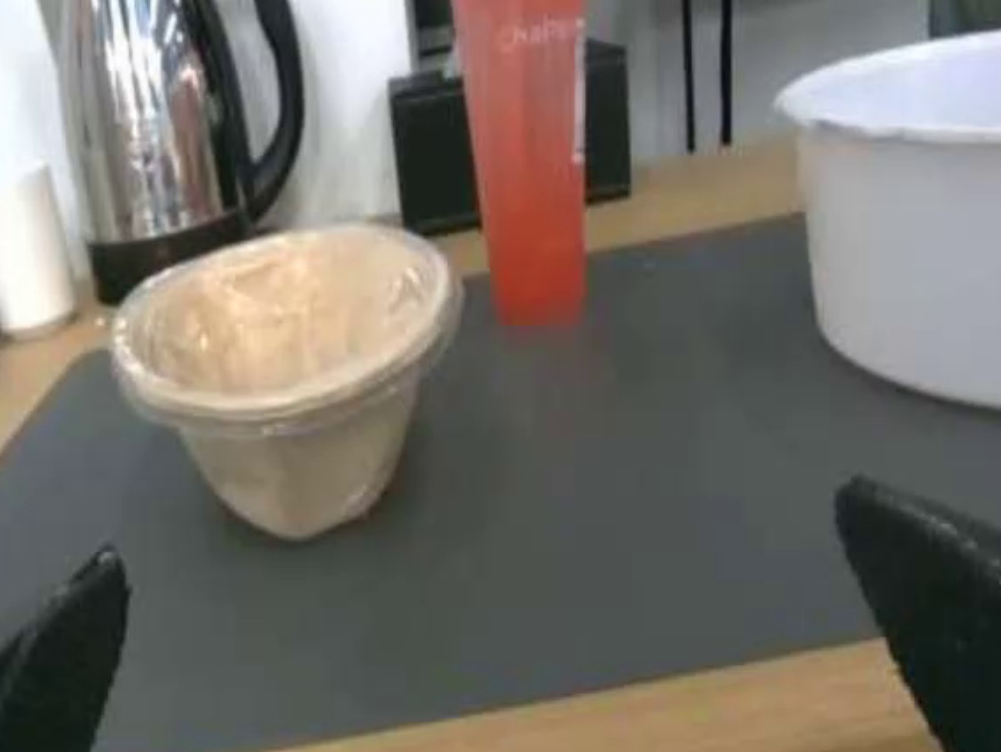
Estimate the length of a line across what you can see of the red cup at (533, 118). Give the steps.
Real span ~ 6.5 cm
Edges: (467, 118), (582, 118)
Apparent span = 582 - 467 = 115 px
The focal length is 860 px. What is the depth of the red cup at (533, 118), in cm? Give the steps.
Distance = focal length * real span / apparent span = 860 * 6.5 / 115 = 48.6 cm
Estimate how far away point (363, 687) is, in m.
0.287
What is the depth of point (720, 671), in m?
0.263
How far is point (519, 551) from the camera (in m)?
0.334
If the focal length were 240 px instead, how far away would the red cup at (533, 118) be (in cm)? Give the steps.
Distance = focal length * real span / apparent span = 240 * 6.5 / 115 = 13.6 cm
